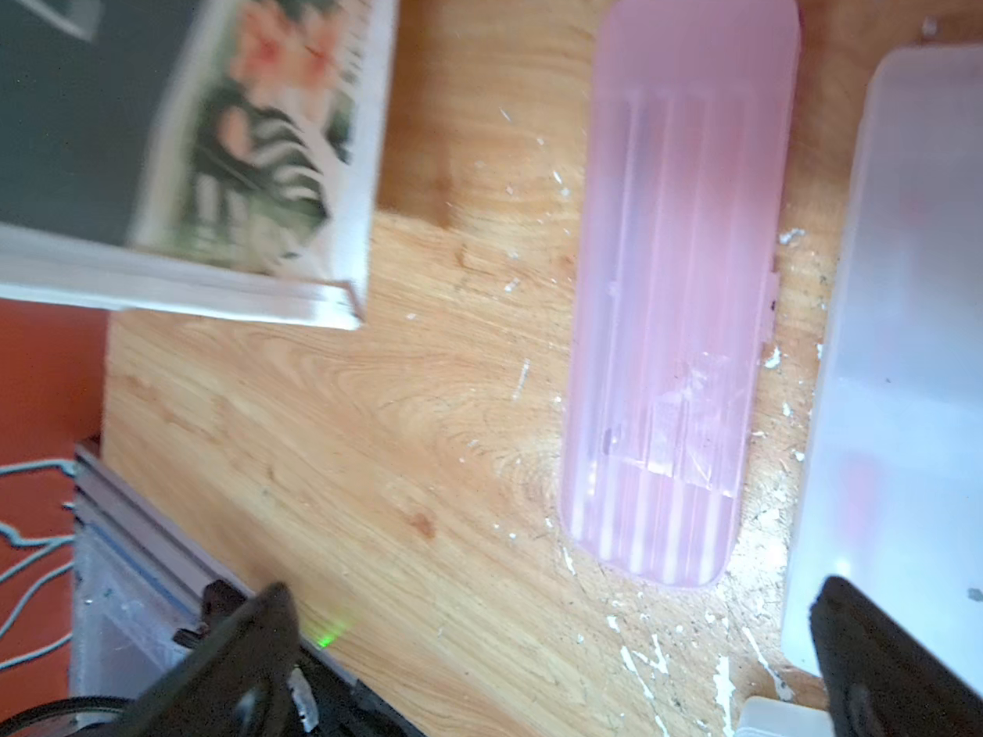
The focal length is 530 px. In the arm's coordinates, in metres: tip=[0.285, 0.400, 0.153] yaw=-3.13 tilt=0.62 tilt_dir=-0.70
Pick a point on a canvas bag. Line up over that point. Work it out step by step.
Canvas bag: pixel (91, 55)
Where the gripper would land: (717, 423)
Gap right in the image ≈ -0.149 m
Gap up in the image ≈ 0.113 m
Image right, in the arm's axes = (cos(yaw), sin(yaw)) = (cos(-3.13), sin(-3.13)) = (-1.000, -0.012)
Image up, in the arm's axes = (-sin(yaw), cos(yaw)) = (0.012, -1.000)
Move = gap right × image right + gap up × image up = -0.149 × (-1.000, -0.012) + 0.113 × (0.012, -1.000) = (0.150, -0.111) m
Target = tip + move = (0.285, 0.400) + (0.150, -0.111) = (0.435, 0.289) m
Distance to move = √(0.150² + (-0.111)²) = 0.187 m
Already lined up (within 0.02 m)? 0.187 ≥ 0.02, so no
